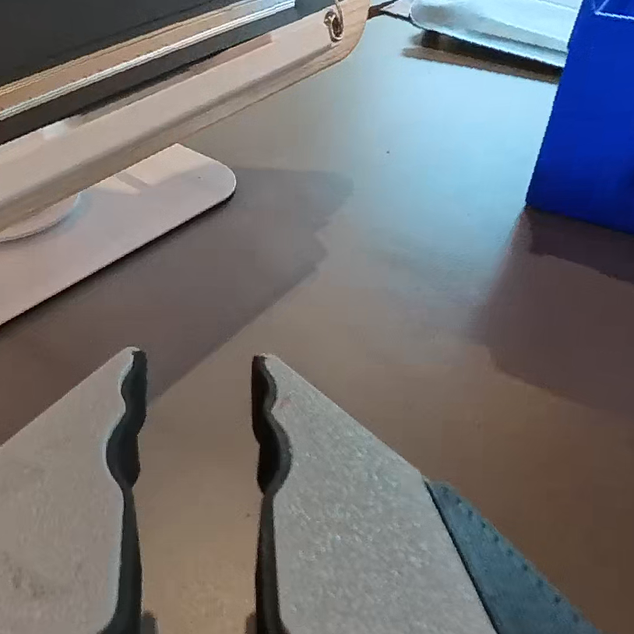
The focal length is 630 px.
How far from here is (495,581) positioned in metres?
0.08

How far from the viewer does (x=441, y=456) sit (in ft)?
0.76

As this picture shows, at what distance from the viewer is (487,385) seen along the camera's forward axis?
10.39 inches

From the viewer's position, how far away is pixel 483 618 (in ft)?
0.24

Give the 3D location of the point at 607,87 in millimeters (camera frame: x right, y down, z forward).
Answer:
(123, -95, 326)

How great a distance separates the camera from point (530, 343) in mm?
286

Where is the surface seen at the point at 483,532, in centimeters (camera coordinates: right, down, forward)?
(2.2, 3.0, 8.7)

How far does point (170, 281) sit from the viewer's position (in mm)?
296

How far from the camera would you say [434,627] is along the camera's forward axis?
0.233ft

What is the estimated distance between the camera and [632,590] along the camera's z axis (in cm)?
20.0

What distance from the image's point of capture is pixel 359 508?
0.290ft
